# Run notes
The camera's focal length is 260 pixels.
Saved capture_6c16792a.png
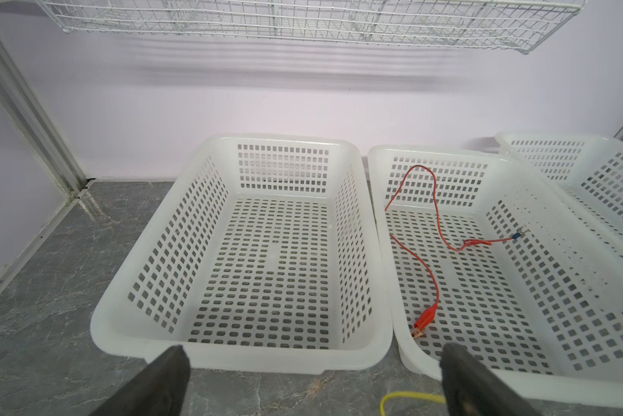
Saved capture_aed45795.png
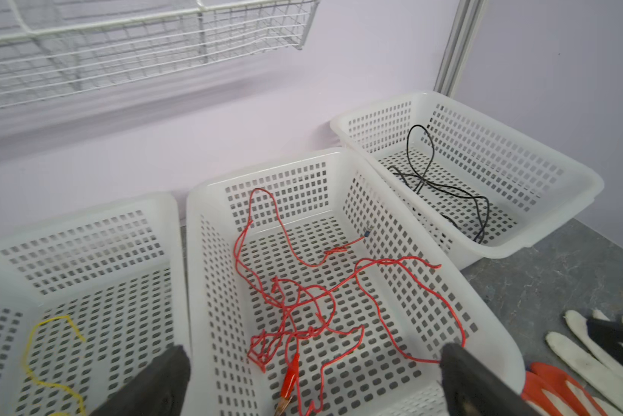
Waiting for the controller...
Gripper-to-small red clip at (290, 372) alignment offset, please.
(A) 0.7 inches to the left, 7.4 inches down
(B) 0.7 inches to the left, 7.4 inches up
(A) 0.7 inches to the left, 7.4 inches down
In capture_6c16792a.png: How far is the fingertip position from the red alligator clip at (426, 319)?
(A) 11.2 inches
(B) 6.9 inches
(A) 11.2 inches
